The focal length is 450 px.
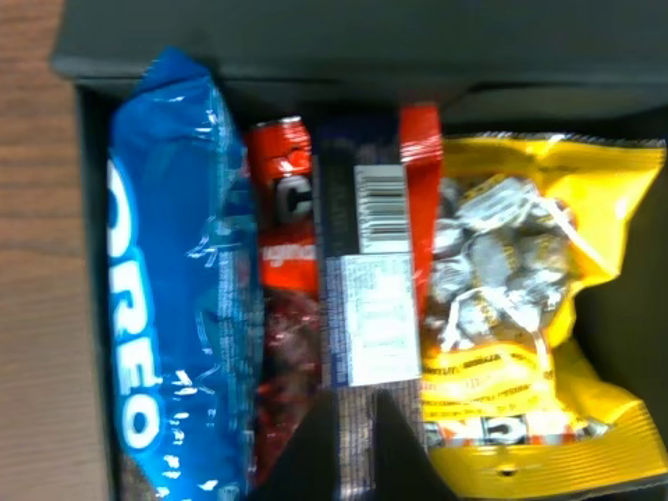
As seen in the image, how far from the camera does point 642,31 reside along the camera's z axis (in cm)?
13.5

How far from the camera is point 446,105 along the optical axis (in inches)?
6.18

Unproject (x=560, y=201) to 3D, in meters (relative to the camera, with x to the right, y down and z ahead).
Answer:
(0.089, -0.019, 0.174)

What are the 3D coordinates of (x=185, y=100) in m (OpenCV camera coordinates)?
(-0.041, -0.041, 0.126)

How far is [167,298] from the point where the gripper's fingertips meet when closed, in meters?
0.065

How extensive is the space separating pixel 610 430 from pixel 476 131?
132mm

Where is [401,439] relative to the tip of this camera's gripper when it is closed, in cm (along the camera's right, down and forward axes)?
(0.8, -0.5, -2.6)

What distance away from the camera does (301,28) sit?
131 mm

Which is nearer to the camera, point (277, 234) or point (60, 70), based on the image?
point (60, 70)

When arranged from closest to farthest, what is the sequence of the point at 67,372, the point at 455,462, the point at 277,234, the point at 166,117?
1. the point at 166,117
2. the point at 277,234
3. the point at 455,462
4. the point at 67,372

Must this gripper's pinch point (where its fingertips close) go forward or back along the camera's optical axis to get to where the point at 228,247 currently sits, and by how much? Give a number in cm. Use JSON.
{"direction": "forward", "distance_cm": 4.2}

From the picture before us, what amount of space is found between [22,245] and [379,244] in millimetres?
175

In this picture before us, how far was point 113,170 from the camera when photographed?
0.135 m

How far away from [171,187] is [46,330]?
0.141m

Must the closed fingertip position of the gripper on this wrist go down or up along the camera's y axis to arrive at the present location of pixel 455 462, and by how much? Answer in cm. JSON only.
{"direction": "down", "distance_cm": 5.9}

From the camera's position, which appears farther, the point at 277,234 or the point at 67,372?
the point at 67,372

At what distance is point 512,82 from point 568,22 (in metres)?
0.026

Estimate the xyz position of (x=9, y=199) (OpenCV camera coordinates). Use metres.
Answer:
(-0.150, -0.023, 0.213)

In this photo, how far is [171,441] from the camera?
12.9 cm

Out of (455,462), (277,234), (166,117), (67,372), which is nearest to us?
(166,117)

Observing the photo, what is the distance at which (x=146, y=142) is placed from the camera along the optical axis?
131 millimetres

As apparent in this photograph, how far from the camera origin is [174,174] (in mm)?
132

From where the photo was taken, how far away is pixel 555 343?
0.599ft

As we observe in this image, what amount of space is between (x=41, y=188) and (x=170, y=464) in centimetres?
15.2

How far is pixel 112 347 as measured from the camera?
14.2 cm
